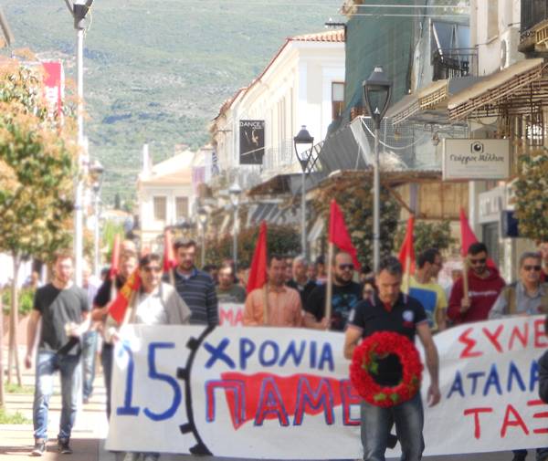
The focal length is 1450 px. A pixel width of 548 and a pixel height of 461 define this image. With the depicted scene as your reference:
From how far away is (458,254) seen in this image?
1151 inches

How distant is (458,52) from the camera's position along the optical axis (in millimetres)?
26516

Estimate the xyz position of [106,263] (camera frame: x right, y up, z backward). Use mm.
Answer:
(-7895, -1549, -68125)

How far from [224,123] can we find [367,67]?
5.62 m

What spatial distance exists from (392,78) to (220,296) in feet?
35.5

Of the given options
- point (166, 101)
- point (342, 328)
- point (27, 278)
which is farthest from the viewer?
point (27, 278)

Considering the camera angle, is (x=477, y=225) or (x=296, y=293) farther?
(x=477, y=225)

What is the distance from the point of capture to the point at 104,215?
79750 mm

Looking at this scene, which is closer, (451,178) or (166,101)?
(451,178)

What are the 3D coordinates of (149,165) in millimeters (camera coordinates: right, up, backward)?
(-5577, 2901, -64688)

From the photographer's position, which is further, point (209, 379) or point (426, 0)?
point (426, 0)

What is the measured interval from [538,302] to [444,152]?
11625 millimetres

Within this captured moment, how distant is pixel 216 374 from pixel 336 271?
225cm

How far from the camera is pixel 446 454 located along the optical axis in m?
10.6

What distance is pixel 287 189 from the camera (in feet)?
104

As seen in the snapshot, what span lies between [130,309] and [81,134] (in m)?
7.23

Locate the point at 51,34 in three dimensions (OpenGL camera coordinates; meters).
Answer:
(-3.61, 3.18, -23.45)

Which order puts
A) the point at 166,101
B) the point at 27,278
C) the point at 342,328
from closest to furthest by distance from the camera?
the point at 342,328 < the point at 166,101 < the point at 27,278

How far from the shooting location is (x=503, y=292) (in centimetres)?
1175

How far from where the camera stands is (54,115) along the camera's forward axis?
17906mm

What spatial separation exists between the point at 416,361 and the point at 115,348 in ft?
8.30

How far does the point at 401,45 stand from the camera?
2830 centimetres

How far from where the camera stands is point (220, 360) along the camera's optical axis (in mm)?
10773
